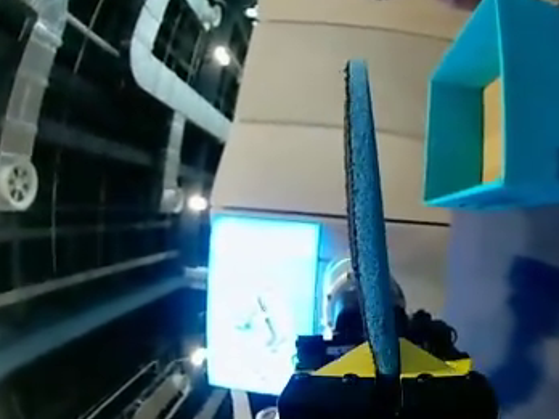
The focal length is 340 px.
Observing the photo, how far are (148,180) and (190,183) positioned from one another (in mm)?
1026

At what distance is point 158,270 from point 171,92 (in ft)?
9.612

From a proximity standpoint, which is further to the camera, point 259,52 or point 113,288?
point 113,288

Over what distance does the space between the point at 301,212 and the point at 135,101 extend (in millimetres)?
4010

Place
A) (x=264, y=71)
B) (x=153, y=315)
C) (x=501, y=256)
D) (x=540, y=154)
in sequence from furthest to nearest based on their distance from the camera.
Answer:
(x=153, y=315) → (x=264, y=71) → (x=501, y=256) → (x=540, y=154)

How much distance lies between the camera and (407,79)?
2132 millimetres

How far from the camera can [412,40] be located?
2.125 meters

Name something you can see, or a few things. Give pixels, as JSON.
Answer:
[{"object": "insole", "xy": [363, 207]}]

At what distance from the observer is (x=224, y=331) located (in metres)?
1.907

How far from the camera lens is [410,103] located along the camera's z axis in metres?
2.126

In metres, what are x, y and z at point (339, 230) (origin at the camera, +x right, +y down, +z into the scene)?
(0.350, 0.122, 1.949)

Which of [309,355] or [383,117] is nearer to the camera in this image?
[309,355]

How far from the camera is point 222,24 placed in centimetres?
553.3

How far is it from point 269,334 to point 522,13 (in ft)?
6.187

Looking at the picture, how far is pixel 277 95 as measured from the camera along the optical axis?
7.530 feet

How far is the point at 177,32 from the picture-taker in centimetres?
481.5

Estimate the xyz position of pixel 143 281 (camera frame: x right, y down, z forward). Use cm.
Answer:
(-237.0, 115.2, 534.3)

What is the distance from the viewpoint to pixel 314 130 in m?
2.227
